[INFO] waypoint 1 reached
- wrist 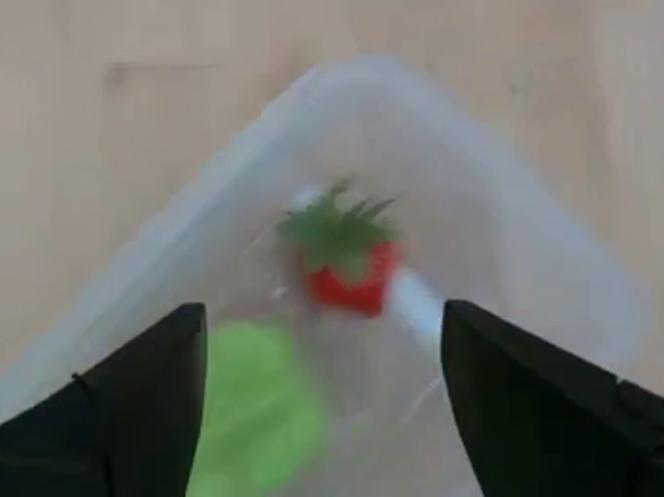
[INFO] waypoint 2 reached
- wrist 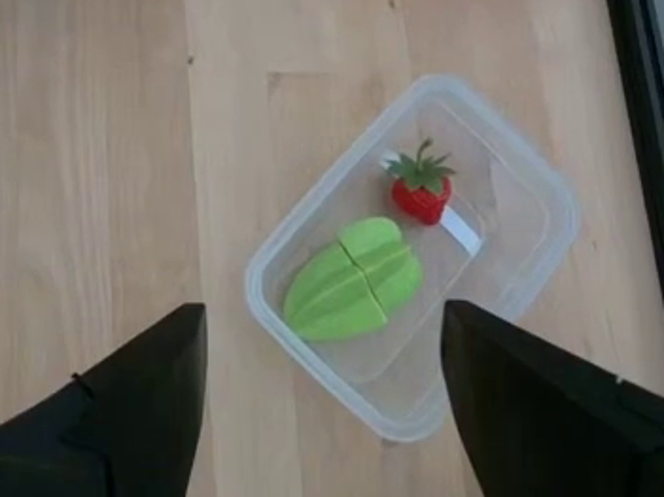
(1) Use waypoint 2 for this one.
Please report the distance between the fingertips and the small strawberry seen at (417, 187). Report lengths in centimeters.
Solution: around 24.8 cm
